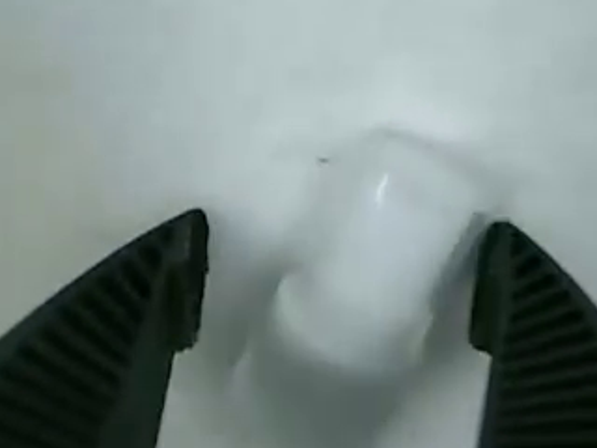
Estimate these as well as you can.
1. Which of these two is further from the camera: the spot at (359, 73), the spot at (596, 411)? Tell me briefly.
The farther one is the spot at (359, 73).
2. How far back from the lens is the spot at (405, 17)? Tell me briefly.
Its depth is about 11 cm.
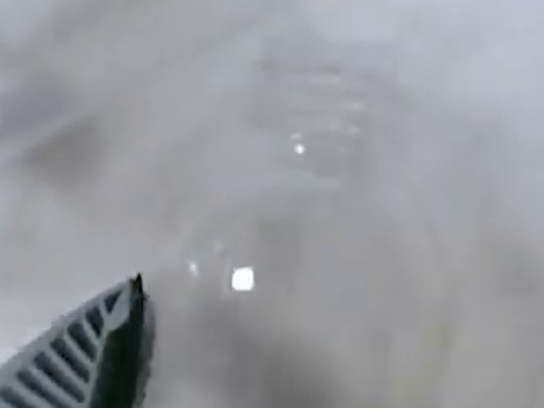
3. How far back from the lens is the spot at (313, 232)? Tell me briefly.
Its depth is about 13 cm.
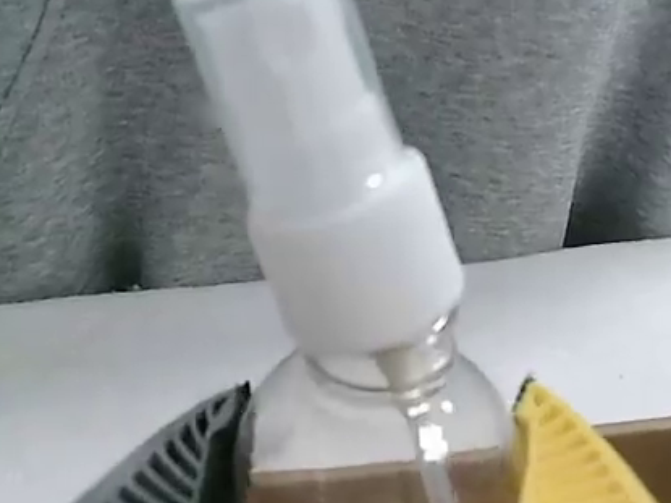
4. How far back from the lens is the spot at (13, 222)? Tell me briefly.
Its depth is about 31 cm.
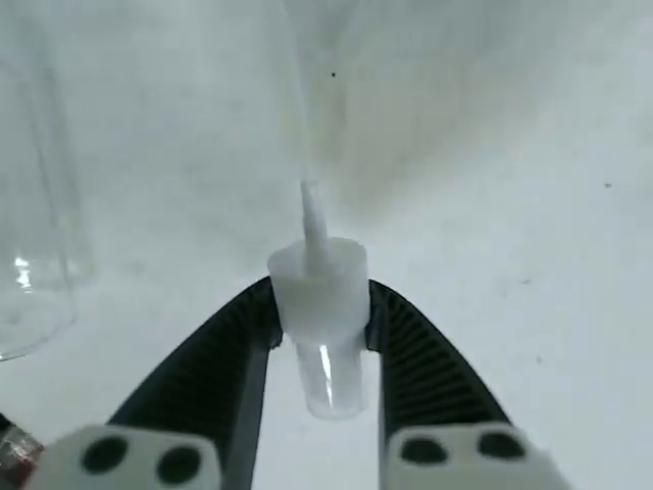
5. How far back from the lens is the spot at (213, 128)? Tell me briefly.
Its depth is about 15 cm.
